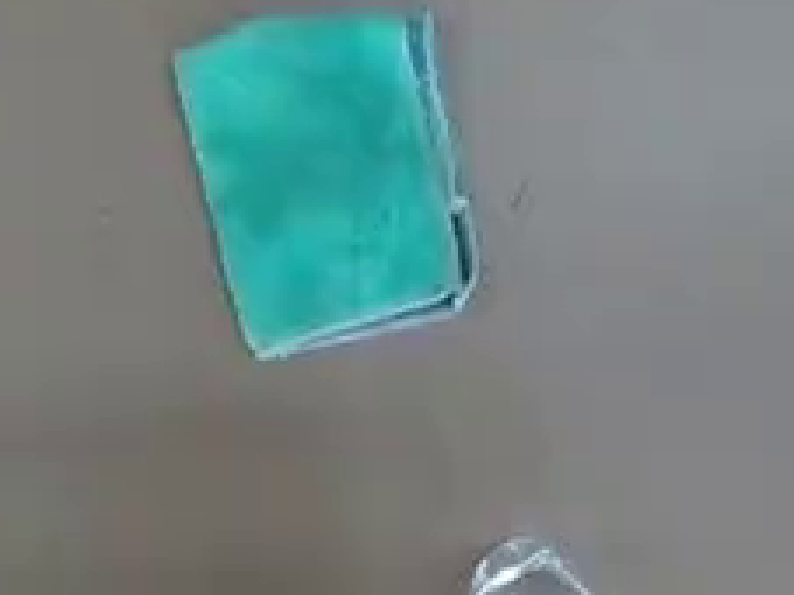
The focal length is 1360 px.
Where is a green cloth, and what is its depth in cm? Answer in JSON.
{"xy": [327, 187], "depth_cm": 62.3}
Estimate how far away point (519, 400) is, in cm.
64.3
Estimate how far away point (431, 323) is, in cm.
64.2
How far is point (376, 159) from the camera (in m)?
0.620
